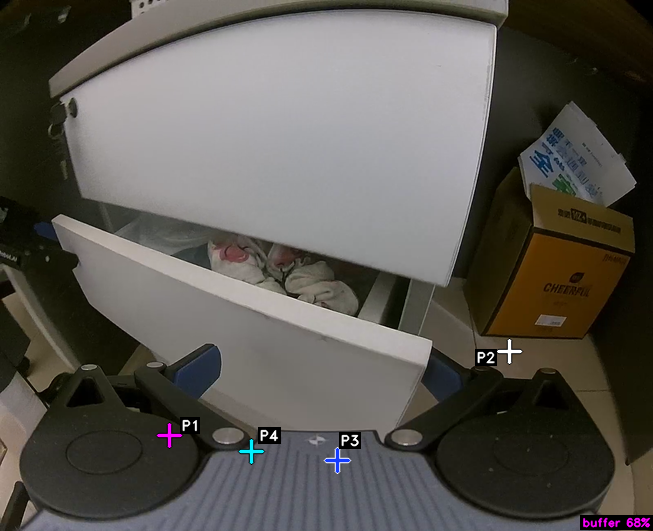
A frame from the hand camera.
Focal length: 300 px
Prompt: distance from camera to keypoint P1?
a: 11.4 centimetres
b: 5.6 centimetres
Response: b

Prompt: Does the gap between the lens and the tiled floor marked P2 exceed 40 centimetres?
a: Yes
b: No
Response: a

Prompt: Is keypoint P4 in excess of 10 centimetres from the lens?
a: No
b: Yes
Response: a

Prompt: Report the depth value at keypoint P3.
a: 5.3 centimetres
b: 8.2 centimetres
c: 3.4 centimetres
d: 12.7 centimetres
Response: a

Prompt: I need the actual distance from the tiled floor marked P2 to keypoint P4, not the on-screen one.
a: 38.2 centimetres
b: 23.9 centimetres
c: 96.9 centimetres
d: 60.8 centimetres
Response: c

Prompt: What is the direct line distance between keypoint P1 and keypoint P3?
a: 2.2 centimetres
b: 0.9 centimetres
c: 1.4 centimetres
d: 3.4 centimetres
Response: d

